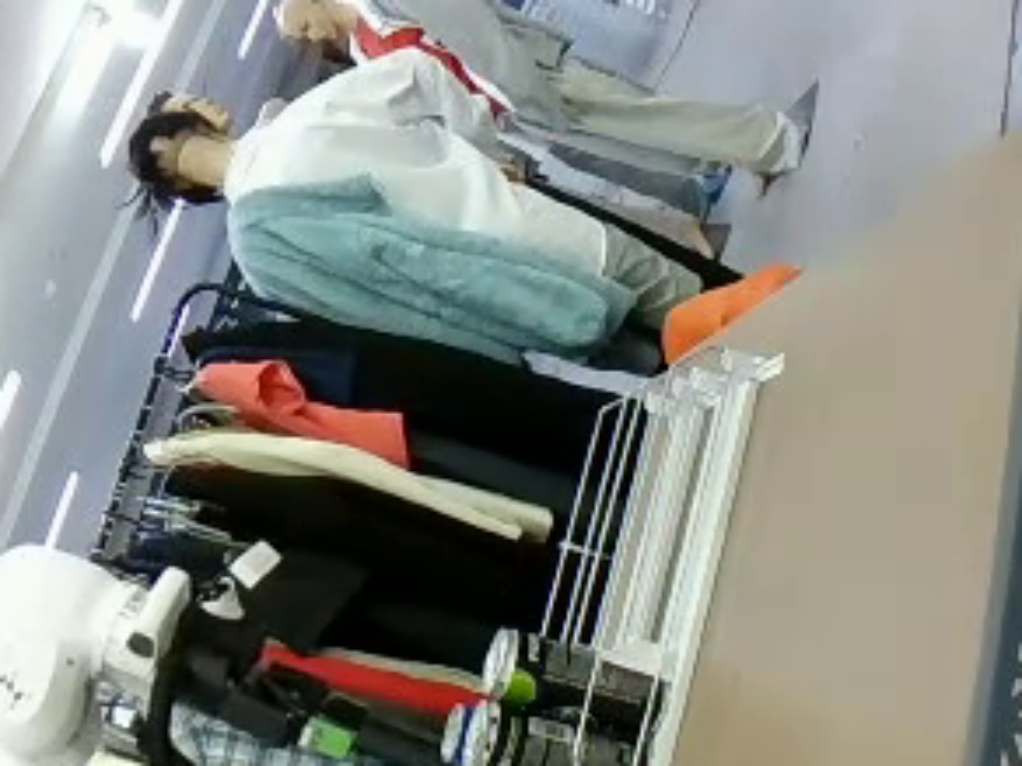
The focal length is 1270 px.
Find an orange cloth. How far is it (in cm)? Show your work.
Location: (267, 393)
Edge pixels: (207, 367), (408, 458)
Apparent span = √((408 − 207)² + (458 − 367)²) = 221 px
Physical span ≈ 35.1 cm
Distance = focal length × physical span / apparent span = 1270 × 35.1 / 221 = 201.7 cm
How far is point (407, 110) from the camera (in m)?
2.346
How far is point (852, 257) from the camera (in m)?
0.935
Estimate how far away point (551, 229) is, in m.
2.272
